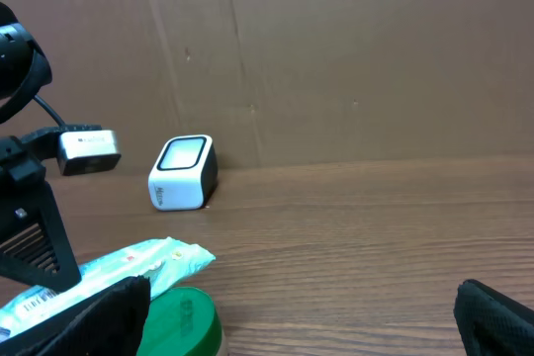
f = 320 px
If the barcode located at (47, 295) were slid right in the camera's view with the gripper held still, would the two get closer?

yes

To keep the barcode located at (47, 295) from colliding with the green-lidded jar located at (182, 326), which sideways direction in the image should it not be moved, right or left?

right

